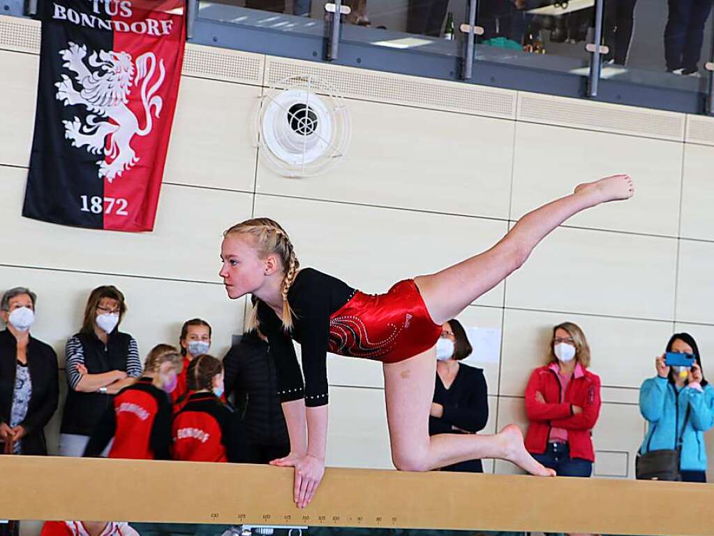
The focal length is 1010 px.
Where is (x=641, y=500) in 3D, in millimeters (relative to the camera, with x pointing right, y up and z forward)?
(1172, -956, 4180)

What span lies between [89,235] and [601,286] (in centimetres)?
451

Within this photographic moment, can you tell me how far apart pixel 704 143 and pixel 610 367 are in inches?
90.4

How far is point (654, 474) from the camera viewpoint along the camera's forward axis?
7785mm

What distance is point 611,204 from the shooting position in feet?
30.2

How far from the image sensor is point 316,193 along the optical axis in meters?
8.39

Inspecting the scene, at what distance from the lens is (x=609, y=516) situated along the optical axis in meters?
4.18

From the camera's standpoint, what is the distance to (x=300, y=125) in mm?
8328

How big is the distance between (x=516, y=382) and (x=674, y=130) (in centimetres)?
281

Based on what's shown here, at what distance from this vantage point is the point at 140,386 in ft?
20.4

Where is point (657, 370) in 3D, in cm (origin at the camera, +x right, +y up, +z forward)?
(240, -81, 809)

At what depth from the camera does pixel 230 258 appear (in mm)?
4102

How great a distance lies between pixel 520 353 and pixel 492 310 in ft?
1.52

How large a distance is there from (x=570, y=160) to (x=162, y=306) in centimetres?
384

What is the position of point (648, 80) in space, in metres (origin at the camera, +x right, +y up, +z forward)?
(2.67, 1.72, 9.30)

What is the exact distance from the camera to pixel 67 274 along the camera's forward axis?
305 inches

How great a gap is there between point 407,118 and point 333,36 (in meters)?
0.95

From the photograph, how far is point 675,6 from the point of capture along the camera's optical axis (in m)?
8.98

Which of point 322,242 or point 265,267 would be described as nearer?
point 265,267

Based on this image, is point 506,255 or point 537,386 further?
point 537,386

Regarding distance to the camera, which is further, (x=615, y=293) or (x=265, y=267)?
(x=615, y=293)
